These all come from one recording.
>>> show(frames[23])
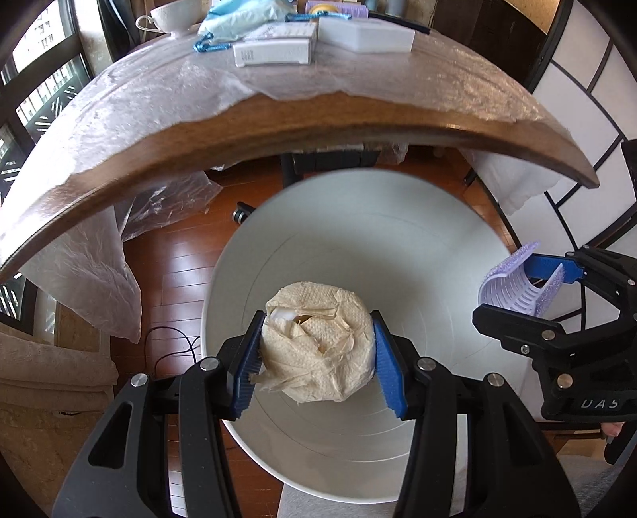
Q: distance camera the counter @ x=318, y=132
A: 8.6 centimetres
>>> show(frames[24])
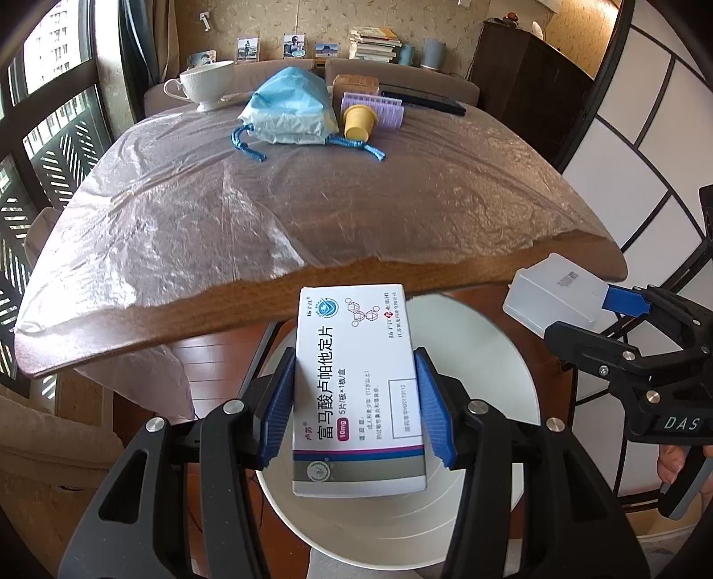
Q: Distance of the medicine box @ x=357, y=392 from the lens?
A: 8.3 centimetres
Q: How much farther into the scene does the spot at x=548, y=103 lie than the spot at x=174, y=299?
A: 92.6 centimetres
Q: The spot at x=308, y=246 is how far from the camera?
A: 15.8 centimetres
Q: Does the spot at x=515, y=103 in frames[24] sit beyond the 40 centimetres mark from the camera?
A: Yep
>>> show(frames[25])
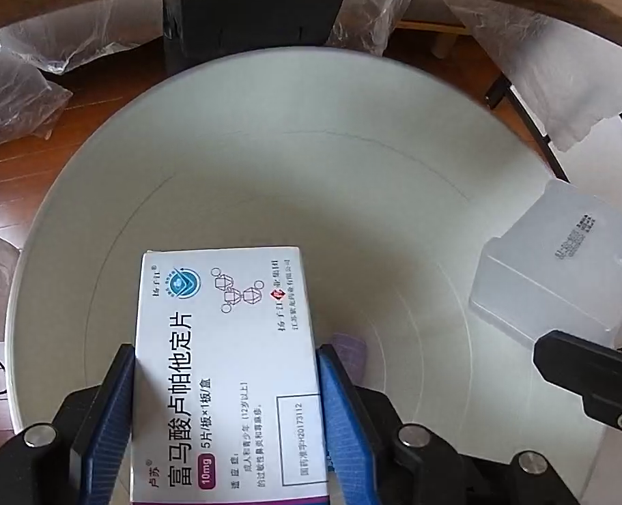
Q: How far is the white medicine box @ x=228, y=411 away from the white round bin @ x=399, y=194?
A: 17.3 centimetres
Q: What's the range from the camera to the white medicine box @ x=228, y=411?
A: 8.4 centimetres
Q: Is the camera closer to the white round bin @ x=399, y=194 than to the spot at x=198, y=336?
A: Nope
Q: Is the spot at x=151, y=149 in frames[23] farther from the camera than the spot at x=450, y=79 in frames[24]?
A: Nope
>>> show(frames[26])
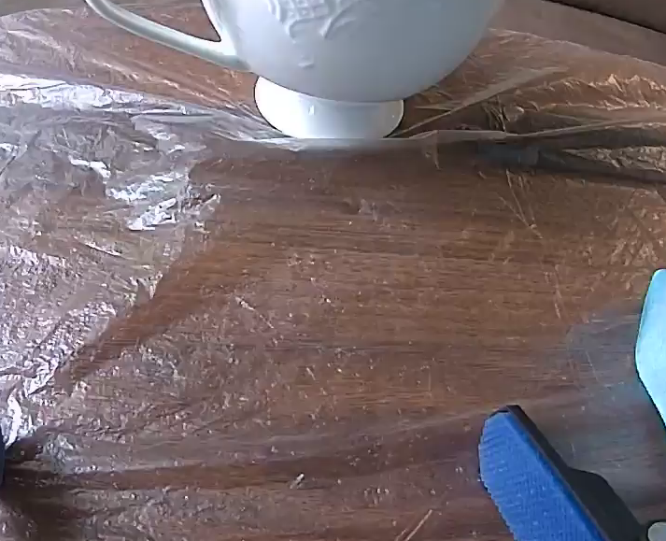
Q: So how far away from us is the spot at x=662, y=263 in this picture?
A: 15.0 centimetres
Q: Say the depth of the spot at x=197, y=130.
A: 15.3 centimetres
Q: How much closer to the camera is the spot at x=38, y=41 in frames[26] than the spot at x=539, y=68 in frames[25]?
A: 22.2 centimetres
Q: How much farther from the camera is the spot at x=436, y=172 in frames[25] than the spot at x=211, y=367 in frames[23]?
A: 14.6 centimetres
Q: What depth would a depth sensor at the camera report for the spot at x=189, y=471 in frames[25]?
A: 7.5 centimetres
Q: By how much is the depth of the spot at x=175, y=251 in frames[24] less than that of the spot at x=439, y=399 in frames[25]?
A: 9.9 centimetres
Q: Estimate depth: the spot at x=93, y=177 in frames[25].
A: 13.8 centimetres
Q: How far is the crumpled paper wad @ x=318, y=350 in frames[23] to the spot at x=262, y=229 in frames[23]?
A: 11.1 centimetres
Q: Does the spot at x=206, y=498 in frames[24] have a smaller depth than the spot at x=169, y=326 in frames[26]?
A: Yep
